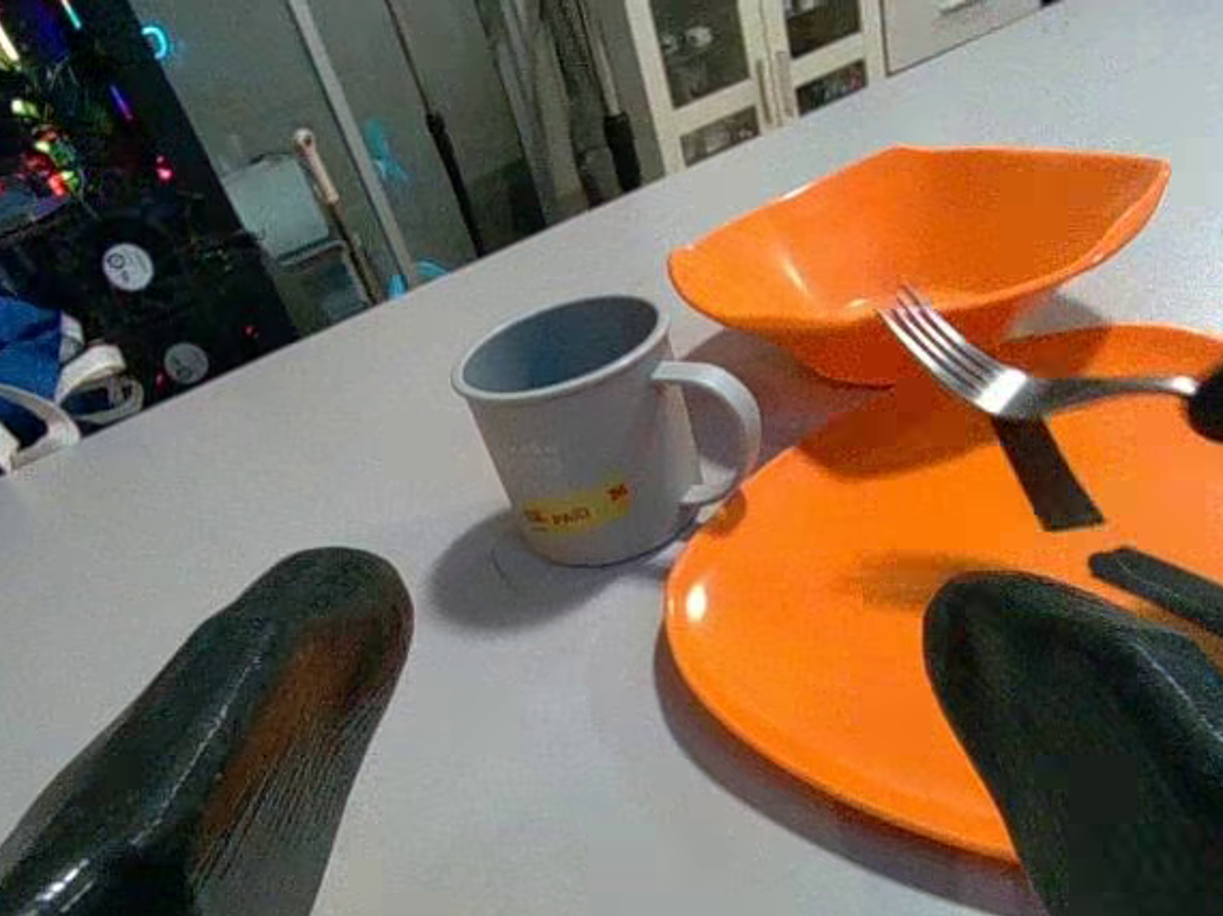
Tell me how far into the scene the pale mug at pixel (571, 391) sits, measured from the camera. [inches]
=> Close to 10.9 in.
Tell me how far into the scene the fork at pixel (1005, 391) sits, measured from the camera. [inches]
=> Close to 9.6 in.
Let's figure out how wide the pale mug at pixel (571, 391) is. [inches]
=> Looks like 3.4 in.
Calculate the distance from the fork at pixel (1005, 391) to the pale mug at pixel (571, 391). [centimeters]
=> Around 12.7 cm.
